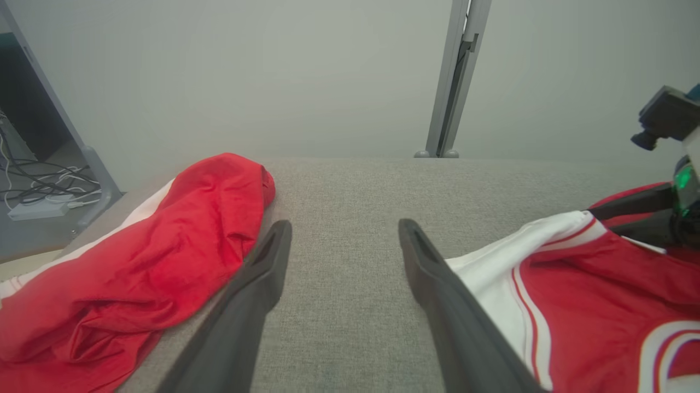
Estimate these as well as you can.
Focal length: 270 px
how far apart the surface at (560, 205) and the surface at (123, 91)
91.7 centimeters
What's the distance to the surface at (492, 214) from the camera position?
28.9 centimeters
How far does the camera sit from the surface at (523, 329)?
17.3 centimeters
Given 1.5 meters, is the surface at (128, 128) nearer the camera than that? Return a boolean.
true
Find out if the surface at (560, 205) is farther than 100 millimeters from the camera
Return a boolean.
true
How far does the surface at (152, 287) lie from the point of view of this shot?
19.1 centimeters
